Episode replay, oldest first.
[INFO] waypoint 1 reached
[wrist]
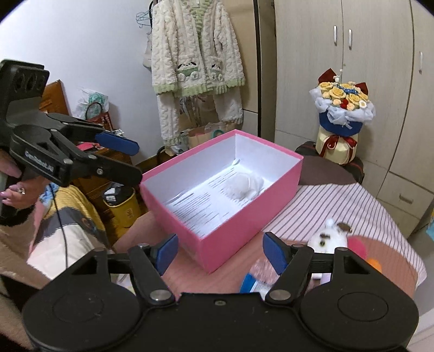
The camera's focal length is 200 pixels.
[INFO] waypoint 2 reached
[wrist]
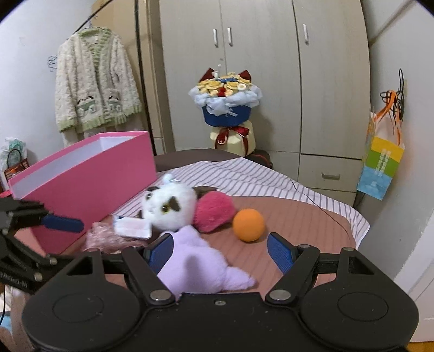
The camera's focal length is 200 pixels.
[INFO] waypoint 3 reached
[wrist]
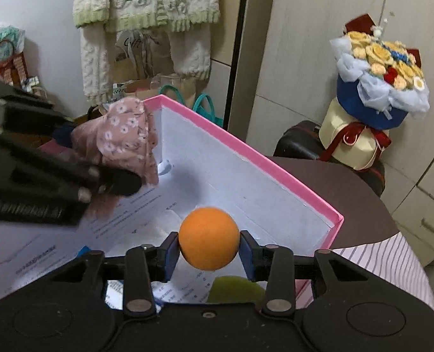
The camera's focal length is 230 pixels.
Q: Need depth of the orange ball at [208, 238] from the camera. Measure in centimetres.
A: 12.0 cm.
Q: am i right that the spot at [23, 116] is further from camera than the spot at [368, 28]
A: No.
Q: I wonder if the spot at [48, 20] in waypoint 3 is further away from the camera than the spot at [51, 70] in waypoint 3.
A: No.
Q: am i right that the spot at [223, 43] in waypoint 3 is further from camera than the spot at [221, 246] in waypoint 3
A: Yes.
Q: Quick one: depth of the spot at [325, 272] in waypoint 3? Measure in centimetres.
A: 7.4 cm.
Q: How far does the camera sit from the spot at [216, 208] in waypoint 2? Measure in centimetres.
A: 25.7 cm.
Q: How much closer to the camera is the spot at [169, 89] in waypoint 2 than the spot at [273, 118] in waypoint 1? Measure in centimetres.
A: 27.5 cm.
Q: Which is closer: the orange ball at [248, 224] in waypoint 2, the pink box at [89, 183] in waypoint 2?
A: The orange ball.
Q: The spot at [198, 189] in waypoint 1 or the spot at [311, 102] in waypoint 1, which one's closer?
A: The spot at [198, 189] in waypoint 1.
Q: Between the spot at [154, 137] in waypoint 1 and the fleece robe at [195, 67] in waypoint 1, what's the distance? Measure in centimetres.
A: 89.9 cm.
